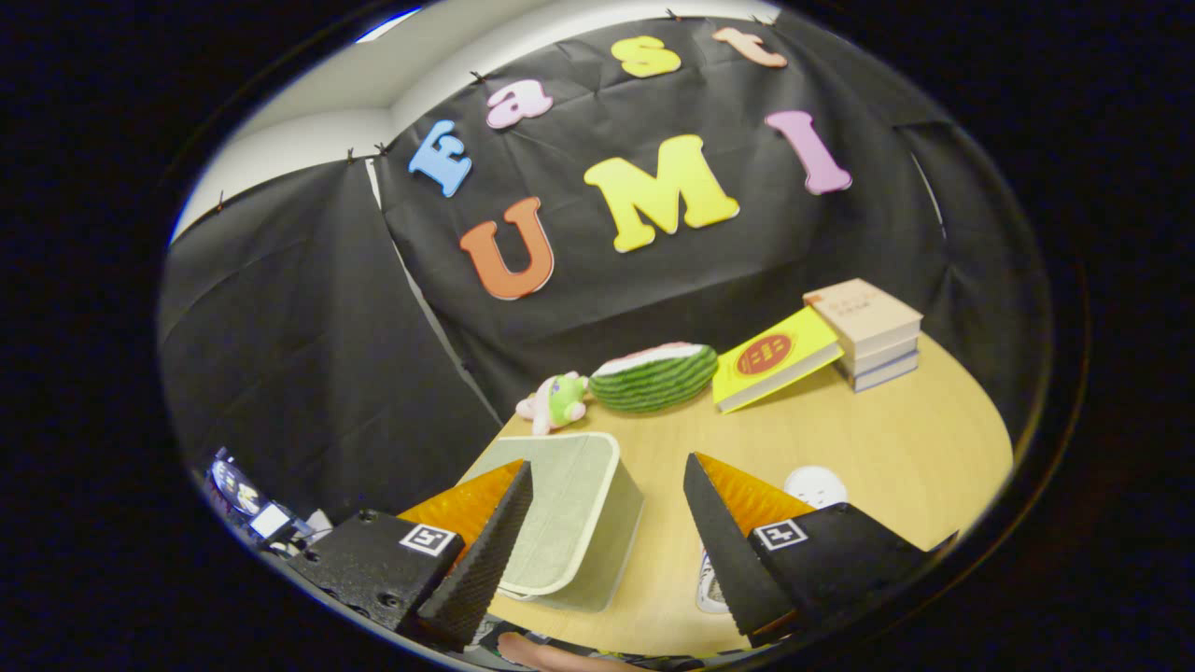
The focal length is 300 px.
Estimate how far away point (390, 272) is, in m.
0.91
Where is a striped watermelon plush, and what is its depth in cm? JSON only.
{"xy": [653, 379], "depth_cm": 58.5}
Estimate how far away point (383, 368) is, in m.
0.84
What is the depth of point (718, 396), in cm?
56.0
